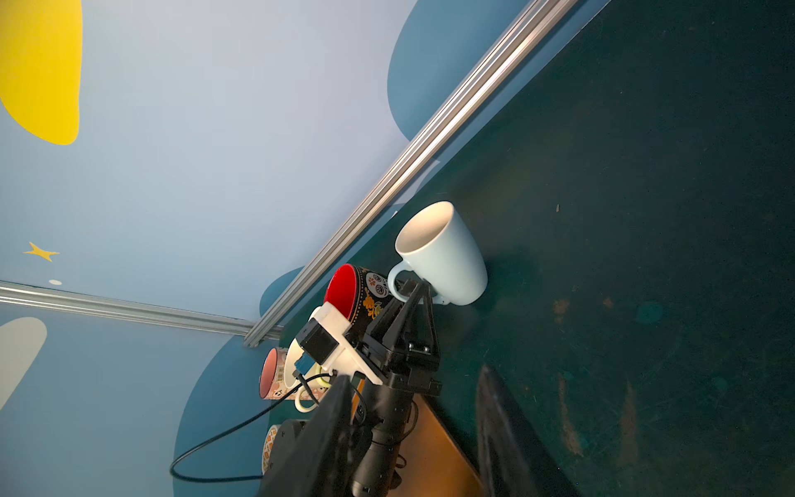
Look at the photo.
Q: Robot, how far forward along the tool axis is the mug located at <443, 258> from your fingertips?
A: ~18.5 centimetres
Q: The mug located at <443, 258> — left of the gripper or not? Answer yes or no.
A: no
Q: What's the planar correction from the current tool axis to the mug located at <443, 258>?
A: right 4.9 centimetres, then down 7.2 centimetres
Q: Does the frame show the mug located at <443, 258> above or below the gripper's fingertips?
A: above
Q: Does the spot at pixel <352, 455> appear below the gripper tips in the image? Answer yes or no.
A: yes
